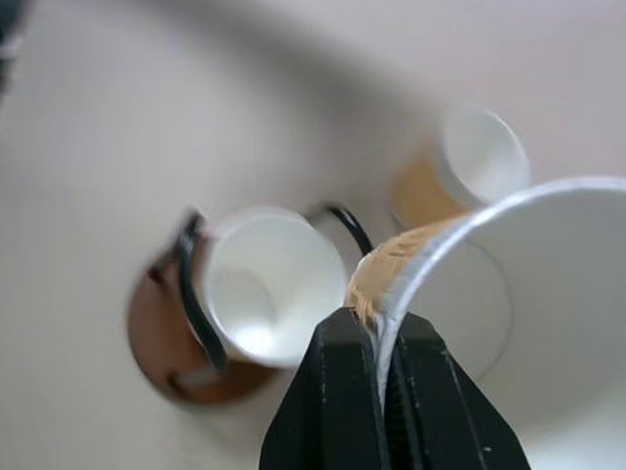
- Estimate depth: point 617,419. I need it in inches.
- The camera is 4.4 in from point 617,419.
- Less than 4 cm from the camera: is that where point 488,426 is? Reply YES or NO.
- NO
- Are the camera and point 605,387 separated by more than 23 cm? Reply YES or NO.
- NO
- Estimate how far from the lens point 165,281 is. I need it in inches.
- It's 12.2 in away.
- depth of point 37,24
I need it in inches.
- 13.2 in from the camera.
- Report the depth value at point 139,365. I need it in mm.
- Roughly 292 mm.
